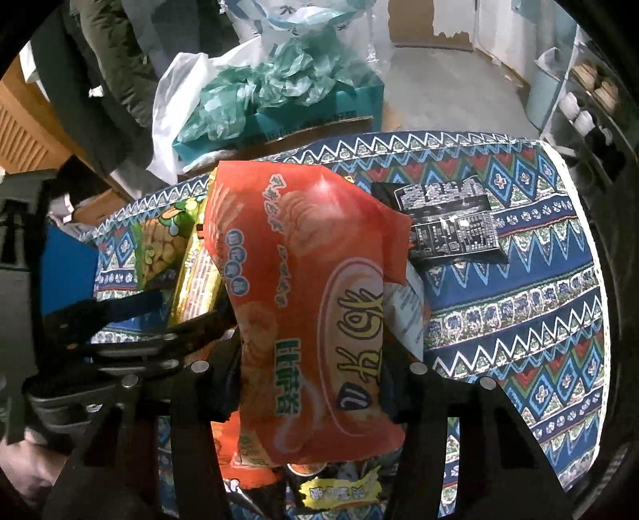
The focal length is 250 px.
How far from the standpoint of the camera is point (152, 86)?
0.29 metres

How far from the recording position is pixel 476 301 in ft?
0.55

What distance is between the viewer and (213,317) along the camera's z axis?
14.0cm

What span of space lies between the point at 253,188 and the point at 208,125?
0.831ft

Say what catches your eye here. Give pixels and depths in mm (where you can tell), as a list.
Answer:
- black packet (447, 220): 166 mm
- teal box (320, 116): 327 mm
- desk (519, 304)
- orange bag (312, 304): 85 mm

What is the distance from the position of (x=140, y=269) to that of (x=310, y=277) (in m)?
0.18

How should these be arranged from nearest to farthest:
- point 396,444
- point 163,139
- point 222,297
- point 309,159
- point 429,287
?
point 396,444 → point 222,297 → point 429,287 → point 309,159 → point 163,139

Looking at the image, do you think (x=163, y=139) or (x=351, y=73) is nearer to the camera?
(x=351, y=73)

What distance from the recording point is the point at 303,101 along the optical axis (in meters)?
0.28

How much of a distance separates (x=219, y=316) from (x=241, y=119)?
0.24 meters

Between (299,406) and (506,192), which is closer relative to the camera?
(299,406)

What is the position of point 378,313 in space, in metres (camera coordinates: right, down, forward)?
(0.024, 0.019, 0.083)

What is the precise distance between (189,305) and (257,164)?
0.376ft

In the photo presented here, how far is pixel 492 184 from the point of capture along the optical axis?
182mm

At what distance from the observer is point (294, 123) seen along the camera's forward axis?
332mm

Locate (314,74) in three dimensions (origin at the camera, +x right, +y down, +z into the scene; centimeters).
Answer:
(0.6, -23.7, 25.3)

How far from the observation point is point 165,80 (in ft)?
0.91

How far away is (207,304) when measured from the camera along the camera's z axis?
0.518 feet
